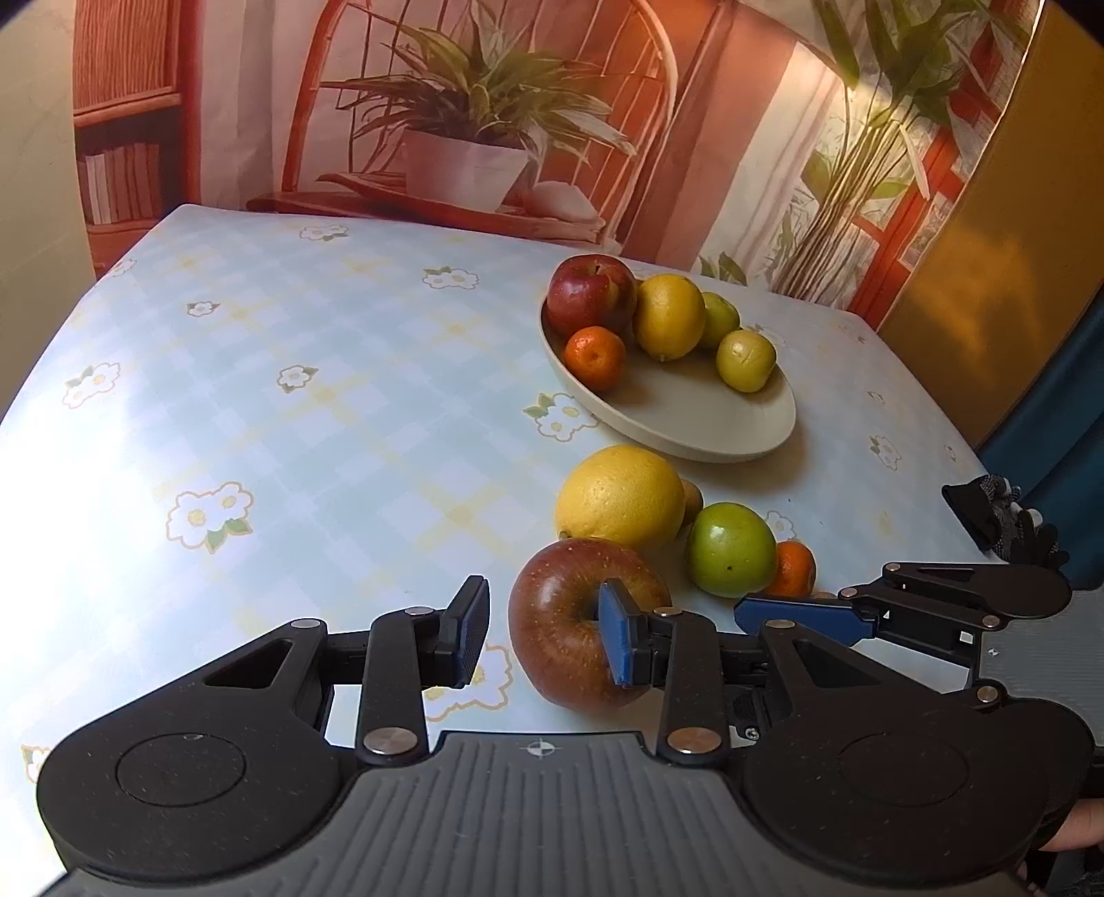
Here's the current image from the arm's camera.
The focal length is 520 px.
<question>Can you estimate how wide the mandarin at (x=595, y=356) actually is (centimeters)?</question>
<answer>4.0 cm.</answer>
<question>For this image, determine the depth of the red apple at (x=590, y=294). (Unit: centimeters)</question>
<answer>31.6 cm.</answer>
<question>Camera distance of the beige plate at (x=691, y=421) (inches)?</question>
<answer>13.2 in.</answer>
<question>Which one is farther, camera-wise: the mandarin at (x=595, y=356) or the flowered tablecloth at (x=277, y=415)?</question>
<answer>The mandarin.</answer>
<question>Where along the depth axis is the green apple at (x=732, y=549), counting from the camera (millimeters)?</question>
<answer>224 mm.</answer>
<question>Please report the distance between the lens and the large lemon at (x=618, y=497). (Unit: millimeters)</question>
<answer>213 mm.</answer>
